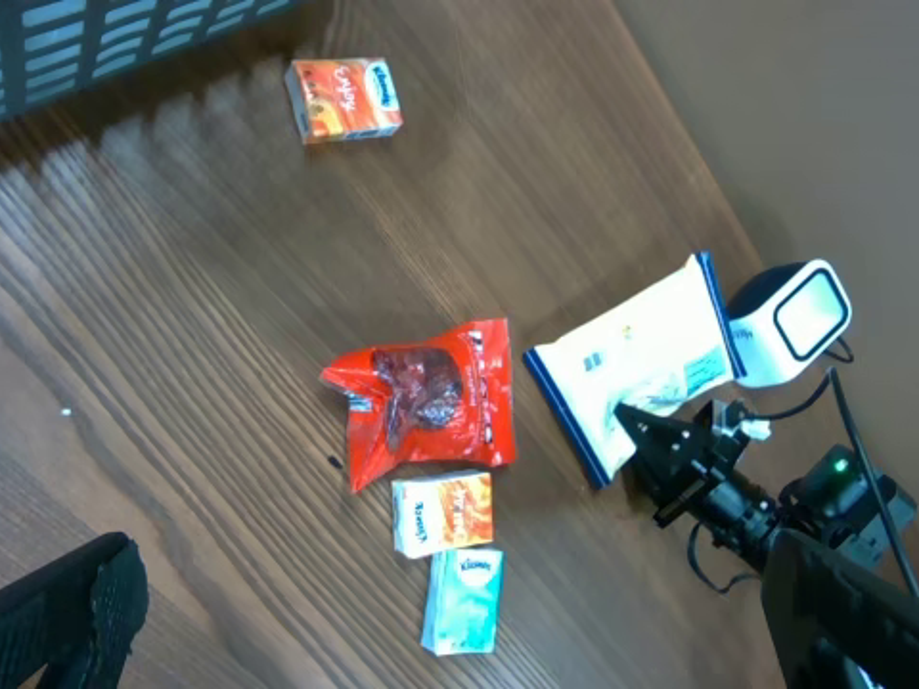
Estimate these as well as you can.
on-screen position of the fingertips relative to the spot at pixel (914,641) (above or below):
Above
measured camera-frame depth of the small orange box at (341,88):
436 mm
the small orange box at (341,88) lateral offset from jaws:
Left: 80 mm
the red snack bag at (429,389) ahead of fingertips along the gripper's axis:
298 mm
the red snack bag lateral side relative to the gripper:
Left
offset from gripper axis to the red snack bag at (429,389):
Left: 17 mm / down: 142 mm
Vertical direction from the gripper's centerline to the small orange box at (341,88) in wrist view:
Up
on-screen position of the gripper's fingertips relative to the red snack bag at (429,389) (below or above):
Below
